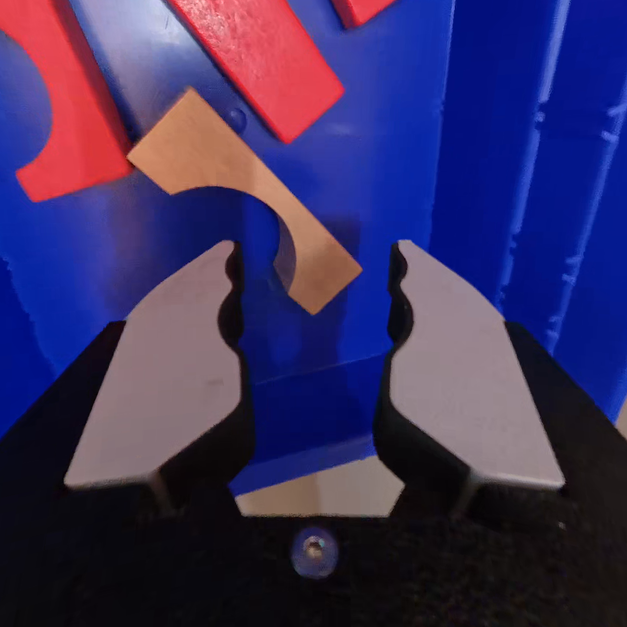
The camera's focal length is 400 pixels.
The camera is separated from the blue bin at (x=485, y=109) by 0.15 meters.
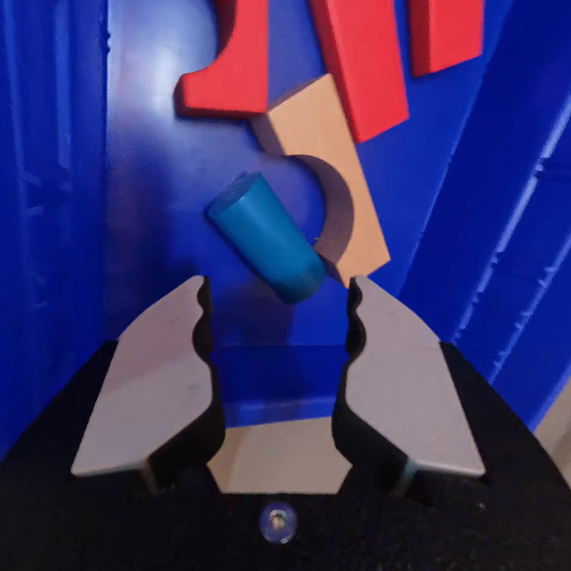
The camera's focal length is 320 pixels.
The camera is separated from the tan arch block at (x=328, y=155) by 0.14 meters.
